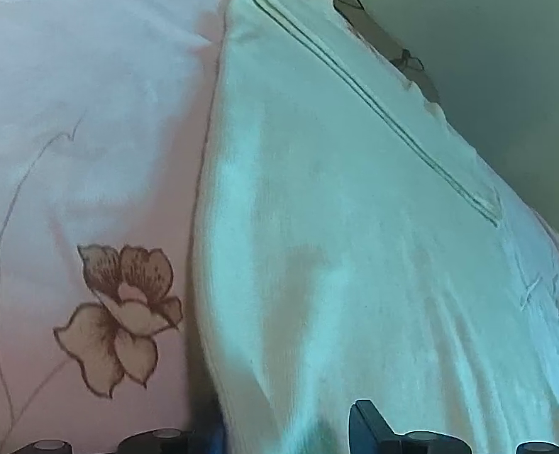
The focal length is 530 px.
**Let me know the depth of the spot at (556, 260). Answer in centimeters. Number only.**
63.1

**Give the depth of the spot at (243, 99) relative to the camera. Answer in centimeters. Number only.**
24.5

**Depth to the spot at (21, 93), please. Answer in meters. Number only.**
0.148

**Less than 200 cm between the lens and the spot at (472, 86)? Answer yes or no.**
Yes

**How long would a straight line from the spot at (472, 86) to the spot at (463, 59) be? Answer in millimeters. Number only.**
83

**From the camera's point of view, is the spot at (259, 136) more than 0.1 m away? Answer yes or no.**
Yes

